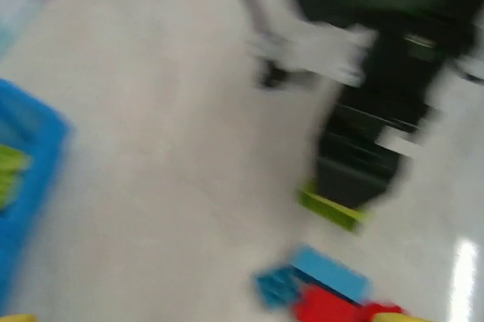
Prompt: To move the blue brick near [313, 268] onto the spot where the red lego near [328, 315] is, which way and how far in camera left/right, up/down and forward/back?
a: right: 0.6 cm, up: 3.4 cm and back: 2.0 cm
b: right: 0.6 cm, down: 3.4 cm and back: 2.0 cm
Response: b

Prompt: Is the blue brick near [313, 268] too wide for the jaws at an opening of 5 cm?
a: Yes
b: No
Response: b

